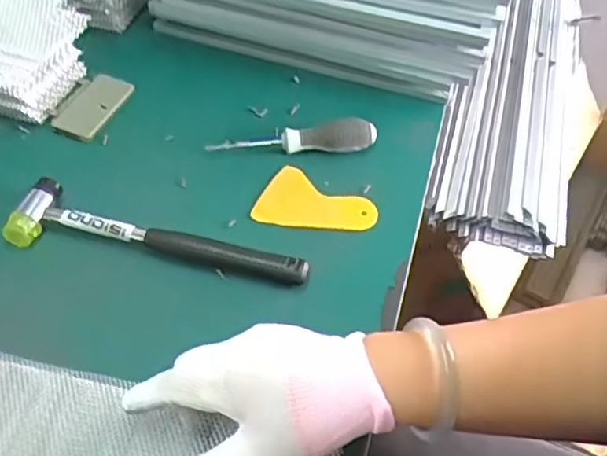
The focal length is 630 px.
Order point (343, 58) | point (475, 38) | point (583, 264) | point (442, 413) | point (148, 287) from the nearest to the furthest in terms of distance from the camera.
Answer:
point (442, 413), point (148, 287), point (475, 38), point (343, 58), point (583, 264)

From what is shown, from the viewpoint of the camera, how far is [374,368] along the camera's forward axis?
0.377 m

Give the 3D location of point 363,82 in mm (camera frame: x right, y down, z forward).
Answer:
(64, -155, 670)

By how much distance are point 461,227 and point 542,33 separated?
447mm

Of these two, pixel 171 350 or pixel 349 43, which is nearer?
pixel 171 350

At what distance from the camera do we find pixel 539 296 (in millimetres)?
1117

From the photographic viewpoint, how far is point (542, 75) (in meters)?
1.025

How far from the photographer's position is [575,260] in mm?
1261

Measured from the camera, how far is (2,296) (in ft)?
1.643

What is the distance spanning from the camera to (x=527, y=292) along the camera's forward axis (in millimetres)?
1117

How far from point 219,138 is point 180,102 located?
6.0 cm

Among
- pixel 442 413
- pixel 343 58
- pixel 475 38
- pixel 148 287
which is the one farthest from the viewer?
pixel 343 58

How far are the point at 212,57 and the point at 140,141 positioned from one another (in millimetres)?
151

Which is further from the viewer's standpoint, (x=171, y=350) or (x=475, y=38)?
(x=475, y=38)

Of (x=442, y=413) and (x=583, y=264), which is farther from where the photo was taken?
(x=583, y=264)

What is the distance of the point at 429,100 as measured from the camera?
26.10 inches

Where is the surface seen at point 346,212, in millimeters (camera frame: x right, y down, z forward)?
(37, -13, 546)

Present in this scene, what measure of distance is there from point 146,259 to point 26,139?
0.617 ft

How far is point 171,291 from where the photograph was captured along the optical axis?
507 millimetres

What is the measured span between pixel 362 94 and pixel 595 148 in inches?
29.08

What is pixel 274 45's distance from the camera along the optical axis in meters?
0.660

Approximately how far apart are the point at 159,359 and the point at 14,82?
288mm

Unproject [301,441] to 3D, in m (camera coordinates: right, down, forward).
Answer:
(-0.001, 0.123, 0.360)
